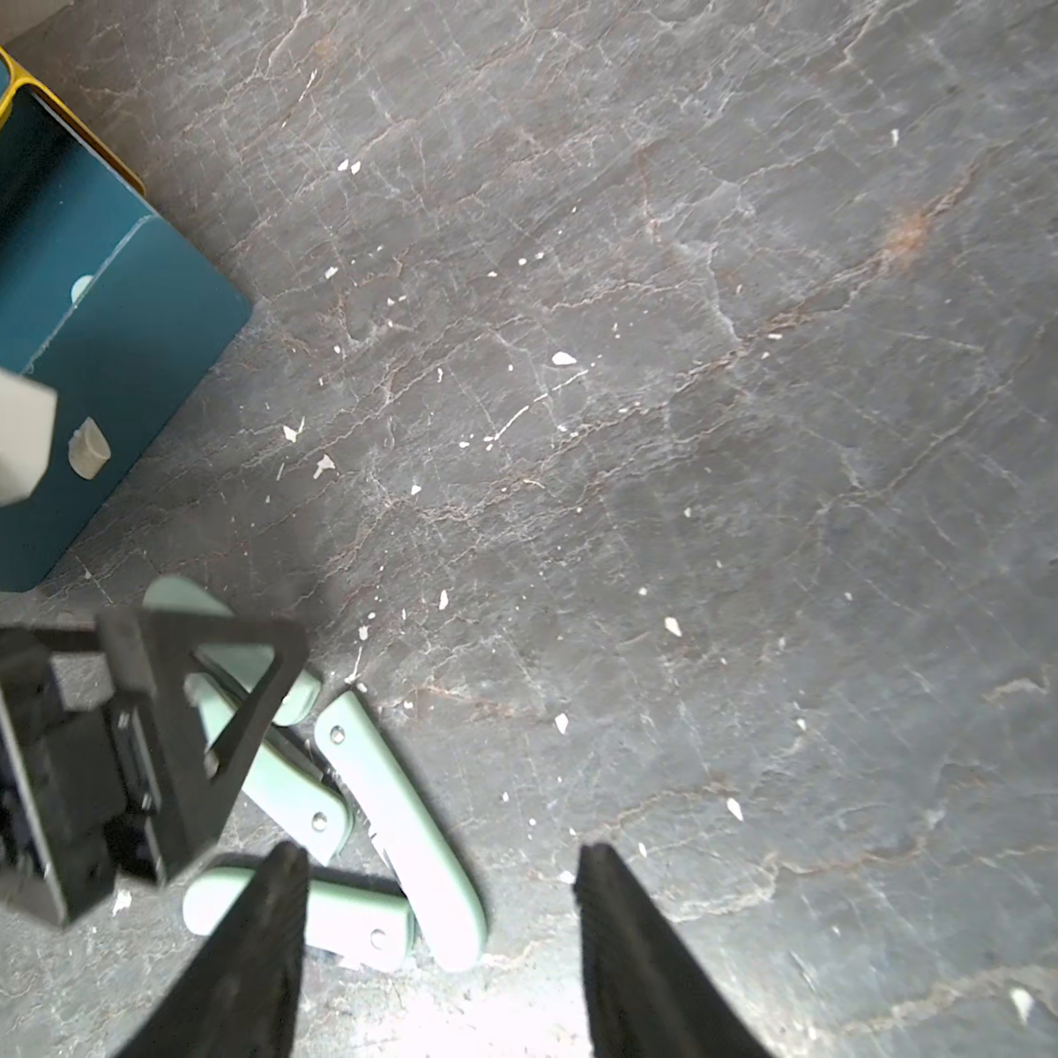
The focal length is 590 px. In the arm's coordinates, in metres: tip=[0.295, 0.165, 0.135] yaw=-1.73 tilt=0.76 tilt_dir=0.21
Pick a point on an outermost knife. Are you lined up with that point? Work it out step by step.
Outermost knife: pixel (404, 824)
Where the gripper would land if lowered vertically: (566, 767)
Error right in the image ≈ -0.058 m
Error up in the image ≈ -0.021 m
Image right, in the arm's axes = (cos(yaw), sin(yaw)) = (cos(-1.73), sin(-1.73)) = (-0.159, -0.987)
Image up, in the arm's axes = (-sin(yaw), cos(yaw)) = (0.987, -0.159)
Move = error right × image right + error up × image up = -0.058 × (-0.159, -0.987) + (-0.021) × (0.987, -0.159) = (-0.012, 0.061) m
New position = tip + move = (0.295, 0.165) + (-0.012, 0.061) = (0.283, 0.226) m
Distance to move = √((-0.012)² + 0.061²) = 0.062 m
Lined up (within 0.02 m)? 0.062 ≥ 0.02, so no
